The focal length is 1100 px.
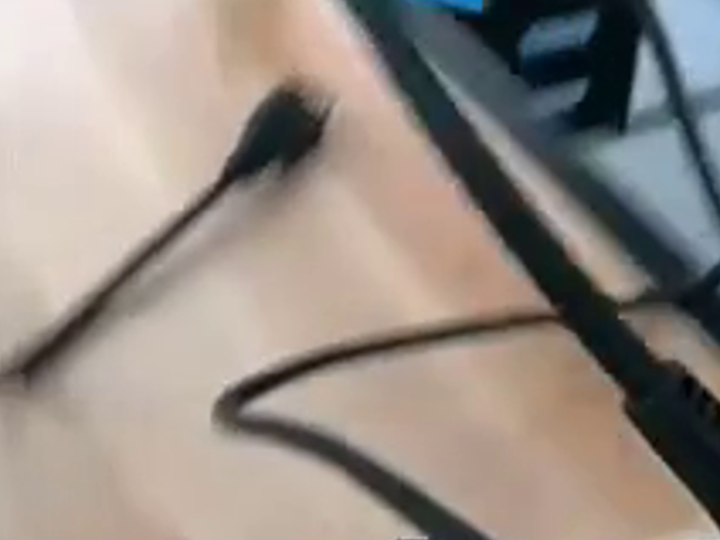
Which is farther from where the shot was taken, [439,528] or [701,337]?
[701,337]

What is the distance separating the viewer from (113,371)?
0.898 ft

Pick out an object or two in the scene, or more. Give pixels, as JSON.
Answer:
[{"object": "black cable", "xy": [541, 253]}]

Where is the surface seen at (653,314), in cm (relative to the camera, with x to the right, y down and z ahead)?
(7.7, 1.1, 28.3)

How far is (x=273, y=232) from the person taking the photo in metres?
0.317

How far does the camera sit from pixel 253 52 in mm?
397

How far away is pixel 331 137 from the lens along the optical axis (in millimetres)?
355

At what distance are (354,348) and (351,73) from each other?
0.456ft

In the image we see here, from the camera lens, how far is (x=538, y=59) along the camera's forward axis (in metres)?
0.623

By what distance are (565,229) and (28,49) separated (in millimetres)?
201

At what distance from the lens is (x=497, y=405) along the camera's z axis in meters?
0.262

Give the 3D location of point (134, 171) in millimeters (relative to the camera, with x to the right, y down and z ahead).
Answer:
(-66, -28, 341)

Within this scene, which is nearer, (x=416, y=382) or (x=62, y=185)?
(x=416, y=382)

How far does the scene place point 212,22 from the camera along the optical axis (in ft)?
1.361

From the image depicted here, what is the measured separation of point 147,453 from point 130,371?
0.092 feet

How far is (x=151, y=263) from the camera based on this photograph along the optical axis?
306mm

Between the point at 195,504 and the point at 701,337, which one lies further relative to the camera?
the point at 701,337

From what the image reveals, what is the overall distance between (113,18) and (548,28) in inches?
10.93
